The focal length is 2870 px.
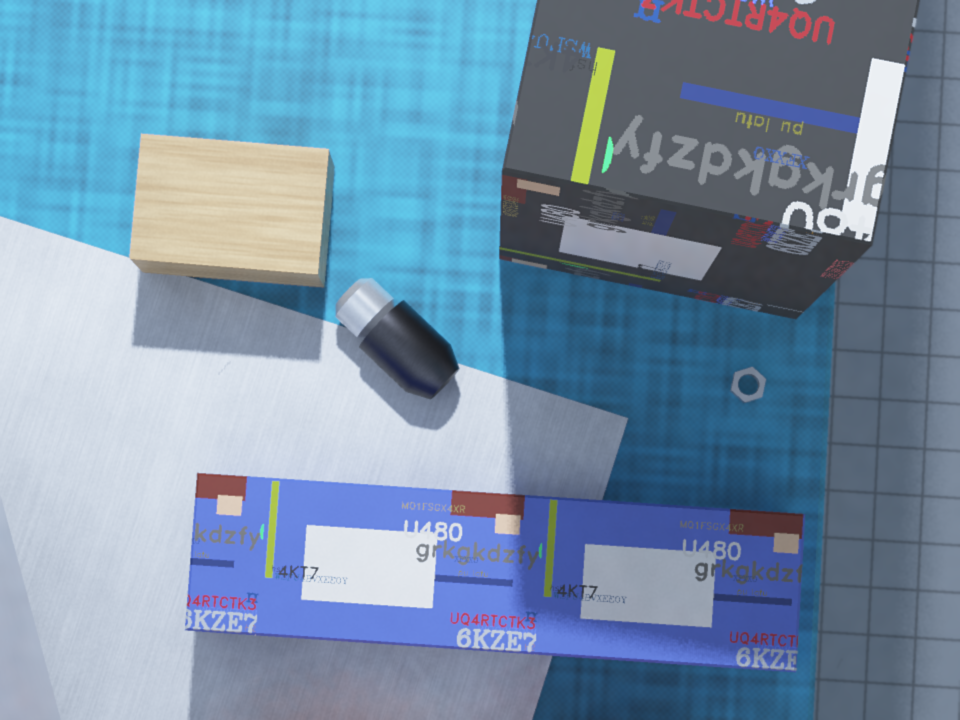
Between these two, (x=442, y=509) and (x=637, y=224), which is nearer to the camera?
(x=637, y=224)

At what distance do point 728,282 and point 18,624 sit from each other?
23.0 centimetres

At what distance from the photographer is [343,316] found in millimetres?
868

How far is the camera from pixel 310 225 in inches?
33.51

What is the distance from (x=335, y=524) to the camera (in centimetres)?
84.0

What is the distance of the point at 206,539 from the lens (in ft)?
2.753

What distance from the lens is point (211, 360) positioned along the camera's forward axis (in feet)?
2.894

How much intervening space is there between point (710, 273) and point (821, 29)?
123 mm

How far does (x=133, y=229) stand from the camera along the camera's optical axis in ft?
2.793

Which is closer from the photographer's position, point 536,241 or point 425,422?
point 536,241

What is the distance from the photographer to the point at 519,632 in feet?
2.745

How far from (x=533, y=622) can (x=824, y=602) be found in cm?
91.2

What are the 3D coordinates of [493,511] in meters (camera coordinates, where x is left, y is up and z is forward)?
(-0.004, -0.044, 0.840)

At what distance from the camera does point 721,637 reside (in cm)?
83.6

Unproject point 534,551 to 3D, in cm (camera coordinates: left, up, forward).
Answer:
(-1.6, -5.6, 83.9)

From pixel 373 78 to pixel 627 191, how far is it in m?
0.200

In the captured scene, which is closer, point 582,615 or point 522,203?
point 522,203
